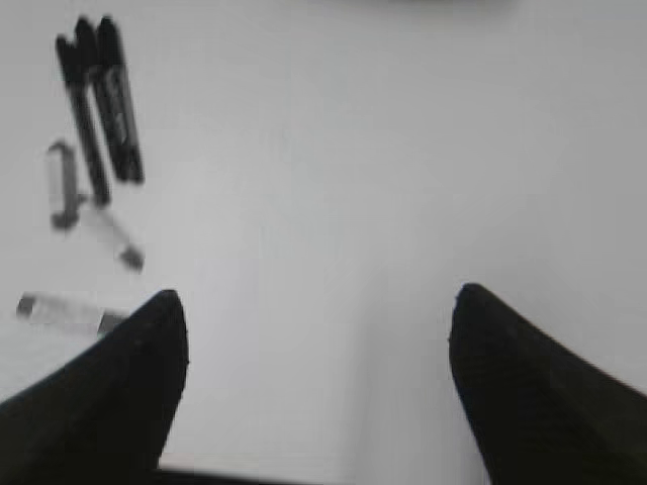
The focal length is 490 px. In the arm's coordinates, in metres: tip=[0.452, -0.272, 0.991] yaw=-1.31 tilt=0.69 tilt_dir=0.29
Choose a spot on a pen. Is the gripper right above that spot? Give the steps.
Pen: at (68, 56)
Spot straight below the gripper: (323, 346)
Gap right in the image ≈ -0.174 m
Gap up in the image ≈ 0.197 m
Image right, in the arm's axes = (cos(yaw), sin(yaw)) = (cos(-1.31), sin(-1.31)) = (0.258, -0.966)
Image up, in the arm's axes = (-sin(yaw), cos(yaw)) = (0.966, 0.258)
Move = gap right * image right + gap up * image up = -0.174 * (0.258, -0.966) + 0.197 * (0.966, 0.258) = (0.145, 0.219) m
Target = tip + move = (0.452, -0.272) + (0.145, 0.219) = (0.597, -0.053) m
Length of the move = sqrt(0.145^2 + 0.219^2) = 0.263 m
Lined up (within 0.02 m)? 0.263 >= 0.02, so no
